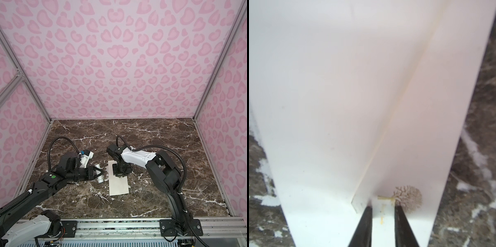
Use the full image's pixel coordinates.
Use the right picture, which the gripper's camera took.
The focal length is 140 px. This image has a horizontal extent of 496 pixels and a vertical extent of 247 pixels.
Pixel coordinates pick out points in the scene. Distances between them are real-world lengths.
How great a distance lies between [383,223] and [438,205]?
4.2cm

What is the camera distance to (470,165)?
73 mm

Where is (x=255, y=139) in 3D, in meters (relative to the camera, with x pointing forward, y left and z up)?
(0.091, 0.072, -0.009)

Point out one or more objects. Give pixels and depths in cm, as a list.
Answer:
- small gold tree emblem (408,197): 8.7 cm

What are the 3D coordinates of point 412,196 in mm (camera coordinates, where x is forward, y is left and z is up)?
(86, -26, -43)

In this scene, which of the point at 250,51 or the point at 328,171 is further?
the point at 328,171

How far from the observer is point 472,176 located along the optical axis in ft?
0.247

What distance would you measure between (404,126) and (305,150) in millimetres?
61

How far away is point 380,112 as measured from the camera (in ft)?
0.227

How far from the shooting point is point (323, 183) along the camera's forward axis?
0.312 feet

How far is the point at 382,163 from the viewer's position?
80 millimetres

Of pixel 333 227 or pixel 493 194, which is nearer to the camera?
pixel 493 194

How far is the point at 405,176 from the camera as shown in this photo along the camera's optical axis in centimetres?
8.1

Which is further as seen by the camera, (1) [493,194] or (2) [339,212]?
(2) [339,212]

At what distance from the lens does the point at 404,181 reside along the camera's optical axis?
8.3 cm

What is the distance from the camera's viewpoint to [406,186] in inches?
3.30

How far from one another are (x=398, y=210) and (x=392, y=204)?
1.1 centimetres

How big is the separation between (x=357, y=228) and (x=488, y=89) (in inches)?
3.47
